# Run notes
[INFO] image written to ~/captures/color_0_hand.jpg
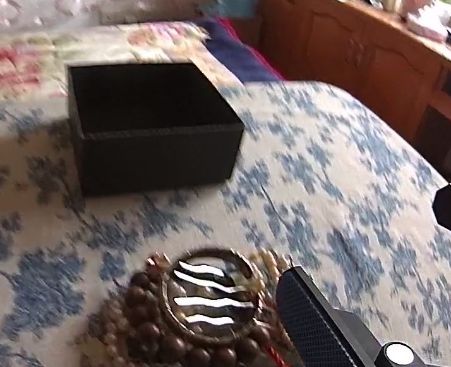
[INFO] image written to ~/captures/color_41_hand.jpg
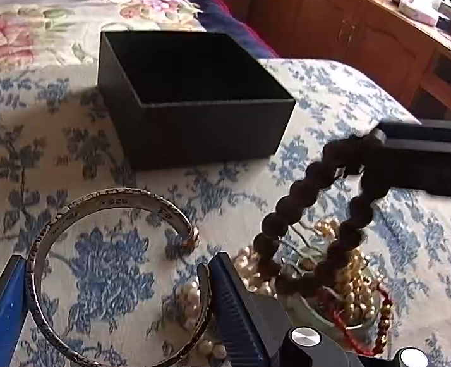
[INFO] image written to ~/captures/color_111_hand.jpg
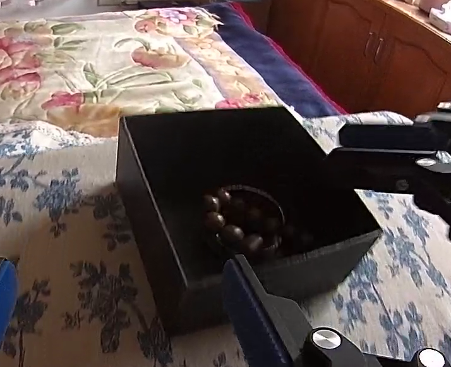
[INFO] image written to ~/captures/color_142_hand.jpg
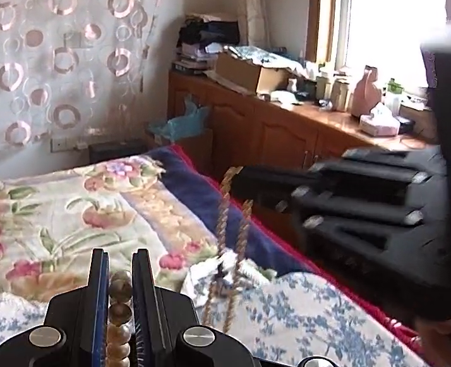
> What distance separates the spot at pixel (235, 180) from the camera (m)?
~0.231 m.
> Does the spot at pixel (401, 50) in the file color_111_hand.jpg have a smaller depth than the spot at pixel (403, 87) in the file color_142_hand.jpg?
Yes.
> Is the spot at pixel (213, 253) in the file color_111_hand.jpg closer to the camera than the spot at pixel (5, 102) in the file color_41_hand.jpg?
Yes.
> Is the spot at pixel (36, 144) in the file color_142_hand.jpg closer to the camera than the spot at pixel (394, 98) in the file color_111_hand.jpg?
No.
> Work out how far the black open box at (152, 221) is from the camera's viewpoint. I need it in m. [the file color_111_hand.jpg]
~0.196 m.
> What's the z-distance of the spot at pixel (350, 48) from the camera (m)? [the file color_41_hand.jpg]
~1.525 m.
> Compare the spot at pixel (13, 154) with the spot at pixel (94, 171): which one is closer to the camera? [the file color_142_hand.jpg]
The spot at pixel (94, 171).
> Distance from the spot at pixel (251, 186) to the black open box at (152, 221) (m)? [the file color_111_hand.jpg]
~0.112 m.
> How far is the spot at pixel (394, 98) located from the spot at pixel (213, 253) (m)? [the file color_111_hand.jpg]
~1.389 m.
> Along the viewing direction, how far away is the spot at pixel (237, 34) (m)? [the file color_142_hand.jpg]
~2.202 m.
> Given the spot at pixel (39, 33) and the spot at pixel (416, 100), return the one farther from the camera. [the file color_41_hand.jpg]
The spot at pixel (416, 100).
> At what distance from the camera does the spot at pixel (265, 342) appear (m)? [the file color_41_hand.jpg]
~0.083 m.
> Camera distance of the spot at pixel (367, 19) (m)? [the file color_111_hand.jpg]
~1.407 m.
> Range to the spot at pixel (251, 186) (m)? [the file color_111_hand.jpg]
~0.291 m.
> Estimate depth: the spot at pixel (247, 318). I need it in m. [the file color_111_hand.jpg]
~0.098 m.
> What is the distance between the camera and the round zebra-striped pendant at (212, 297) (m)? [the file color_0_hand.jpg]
~0.213 m.
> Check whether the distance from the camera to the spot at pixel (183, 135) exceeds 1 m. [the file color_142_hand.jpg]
Yes.
